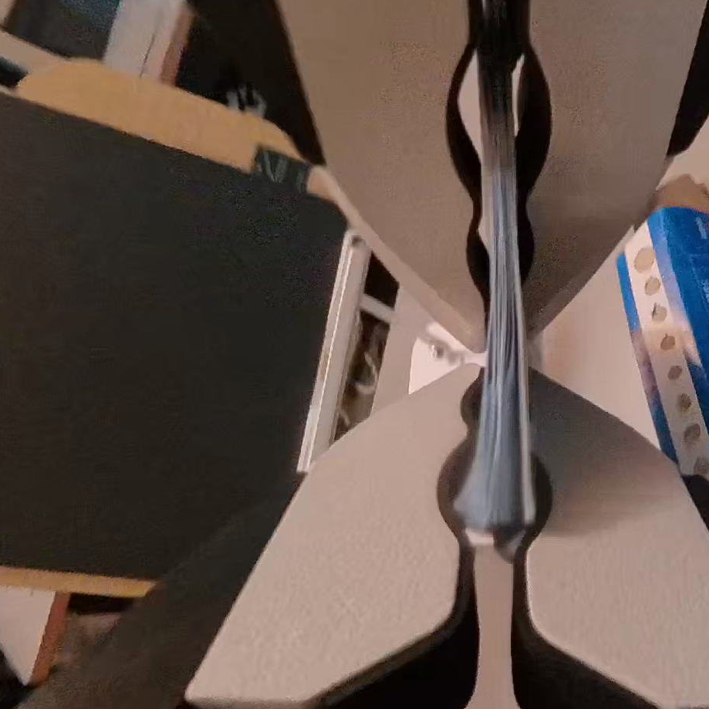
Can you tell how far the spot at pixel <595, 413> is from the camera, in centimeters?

Close to 10.2 cm.

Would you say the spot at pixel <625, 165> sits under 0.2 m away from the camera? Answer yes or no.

yes

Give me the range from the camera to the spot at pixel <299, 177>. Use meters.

Roughly 0.502 m.

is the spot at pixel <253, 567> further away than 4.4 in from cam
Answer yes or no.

no

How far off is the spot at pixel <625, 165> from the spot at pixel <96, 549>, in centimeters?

It's about 41.1 cm.

